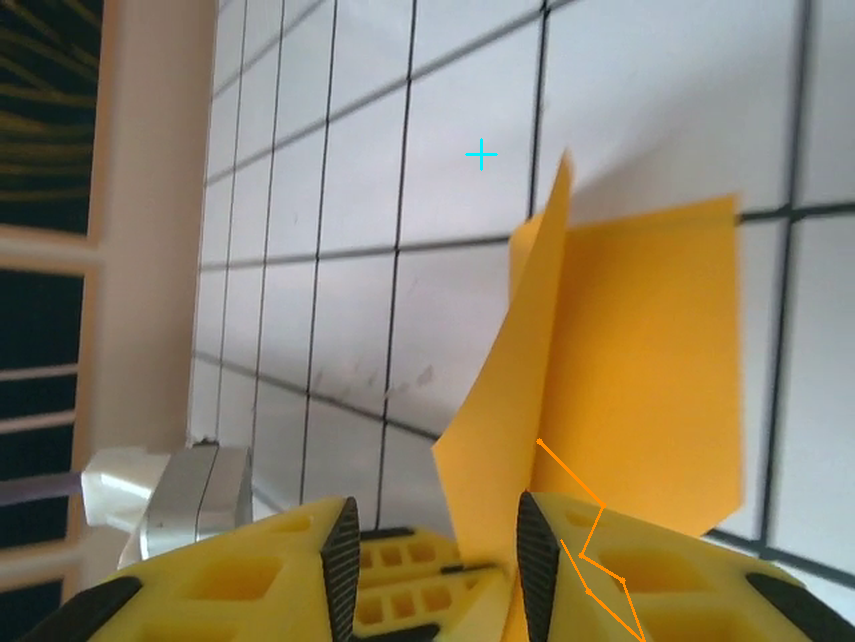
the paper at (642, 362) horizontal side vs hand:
Right.
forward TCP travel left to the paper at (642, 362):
10 centimeters.
